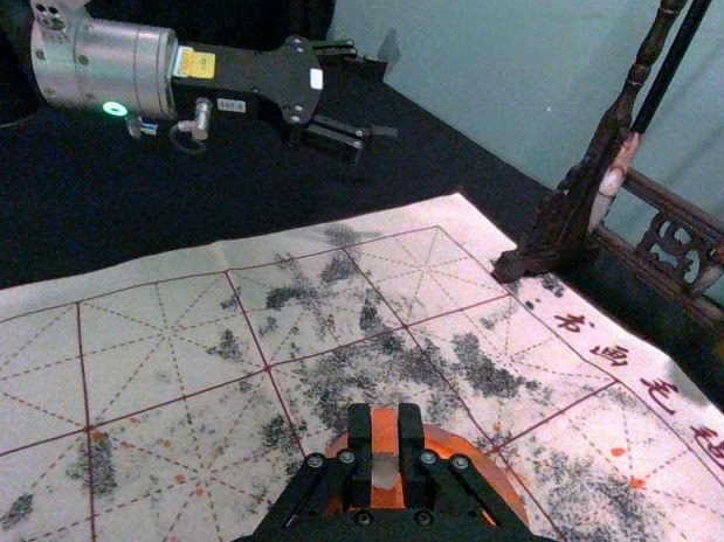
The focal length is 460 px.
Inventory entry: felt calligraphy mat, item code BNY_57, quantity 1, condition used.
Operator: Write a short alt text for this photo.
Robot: A robot gripper holds an orange object above an ink-stained calligraphy mat, with another robot arm and a carved brush stand nearby.
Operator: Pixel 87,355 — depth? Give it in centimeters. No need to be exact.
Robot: ~27 cm
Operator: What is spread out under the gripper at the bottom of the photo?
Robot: An ink-stained calligraphy mat with a red grid
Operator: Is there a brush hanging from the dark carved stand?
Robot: Yes, a brush with a pale tip hangs from the stand.
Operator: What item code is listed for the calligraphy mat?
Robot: BNY_57
